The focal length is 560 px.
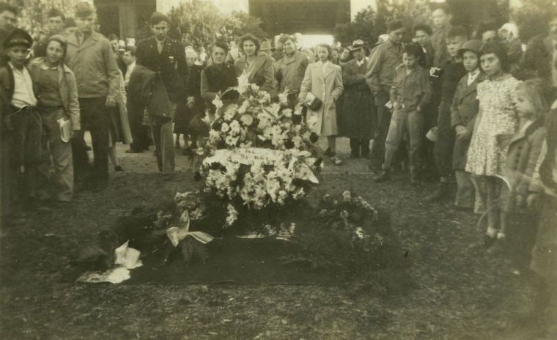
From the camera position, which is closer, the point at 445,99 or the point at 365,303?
the point at 365,303

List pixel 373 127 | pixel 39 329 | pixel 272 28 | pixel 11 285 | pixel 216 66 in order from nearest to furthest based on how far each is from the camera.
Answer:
pixel 39 329 < pixel 11 285 < pixel 216 66 < pixel 373 127 < pixel 272 28

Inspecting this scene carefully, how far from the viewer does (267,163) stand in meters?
5.00

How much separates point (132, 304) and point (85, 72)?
12.9ft

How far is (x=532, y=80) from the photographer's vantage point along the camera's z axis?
468 centimetres

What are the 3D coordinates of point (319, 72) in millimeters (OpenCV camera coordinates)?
(663, -1566, 9008)

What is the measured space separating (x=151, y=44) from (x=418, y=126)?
11.6 ft

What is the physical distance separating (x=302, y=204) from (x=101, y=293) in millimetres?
1946

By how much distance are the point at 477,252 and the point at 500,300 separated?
3.08 feet

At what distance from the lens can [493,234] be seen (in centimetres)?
489

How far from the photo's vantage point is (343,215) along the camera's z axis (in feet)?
17.1

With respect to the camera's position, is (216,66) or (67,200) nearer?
(67,200)

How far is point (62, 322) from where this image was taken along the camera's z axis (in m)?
3.63

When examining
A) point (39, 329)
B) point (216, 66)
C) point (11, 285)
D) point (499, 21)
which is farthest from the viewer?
point (216, 66)

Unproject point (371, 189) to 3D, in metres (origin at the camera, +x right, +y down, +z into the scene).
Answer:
(1.17, 0.24, 7.04)

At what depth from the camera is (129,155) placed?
366 inches

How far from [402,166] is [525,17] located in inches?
144

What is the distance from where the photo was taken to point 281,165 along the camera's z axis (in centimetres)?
496

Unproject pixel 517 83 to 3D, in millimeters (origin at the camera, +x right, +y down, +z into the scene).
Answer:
(2044, -738, 4820)

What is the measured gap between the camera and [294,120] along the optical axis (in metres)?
5.25

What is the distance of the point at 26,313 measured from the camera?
375 cm

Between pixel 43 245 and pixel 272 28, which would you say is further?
pixel 272 28

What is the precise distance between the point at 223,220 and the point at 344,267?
1.23 m
